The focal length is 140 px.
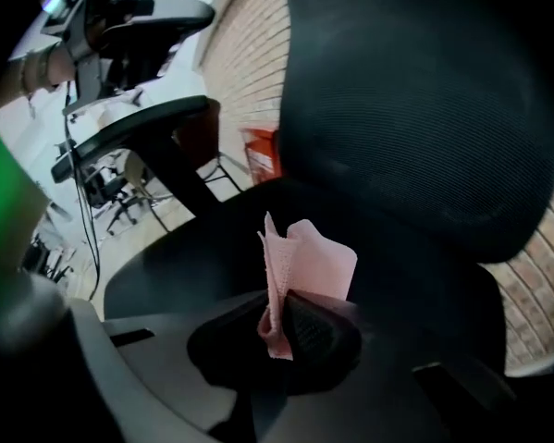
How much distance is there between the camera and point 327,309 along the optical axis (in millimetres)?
72

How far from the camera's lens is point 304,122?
191 millimetres

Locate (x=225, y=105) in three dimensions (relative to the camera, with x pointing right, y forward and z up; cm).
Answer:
(-53.6, 112.1, 117.3)

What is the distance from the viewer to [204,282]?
13.0cm

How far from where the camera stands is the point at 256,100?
648 millimetres

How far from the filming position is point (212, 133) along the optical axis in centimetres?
52.1

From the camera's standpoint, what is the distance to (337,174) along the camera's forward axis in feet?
0.669

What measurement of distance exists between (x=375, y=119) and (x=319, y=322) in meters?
0.224

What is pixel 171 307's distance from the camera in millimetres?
110

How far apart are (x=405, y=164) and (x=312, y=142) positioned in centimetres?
14.0

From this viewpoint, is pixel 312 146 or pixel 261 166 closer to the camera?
pixel 312 146

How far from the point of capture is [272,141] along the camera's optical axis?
375mm

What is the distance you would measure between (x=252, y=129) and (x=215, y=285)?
0.502 metres

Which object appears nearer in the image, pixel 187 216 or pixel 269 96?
pixel 269 96

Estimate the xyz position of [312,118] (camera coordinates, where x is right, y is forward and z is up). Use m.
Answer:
(0.054, 0.181, 0.158)

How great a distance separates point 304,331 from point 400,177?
7.92 inches

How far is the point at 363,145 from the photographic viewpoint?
0.512 feet

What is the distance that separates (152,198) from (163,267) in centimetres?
58.6

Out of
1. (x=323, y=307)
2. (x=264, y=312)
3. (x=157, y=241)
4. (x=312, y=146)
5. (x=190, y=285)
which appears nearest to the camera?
(x=323, y=307)

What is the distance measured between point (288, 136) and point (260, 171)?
1.197 ft

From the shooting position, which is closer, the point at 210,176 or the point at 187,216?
the point at 210,176

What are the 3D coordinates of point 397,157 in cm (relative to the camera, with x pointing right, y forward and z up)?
(15.1, 13.2, 7.9)

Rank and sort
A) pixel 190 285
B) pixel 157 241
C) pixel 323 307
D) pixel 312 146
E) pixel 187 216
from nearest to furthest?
pixel 323 307
pixel 190 285
pixel 157 241
pixel 312 146
pixel 187 216
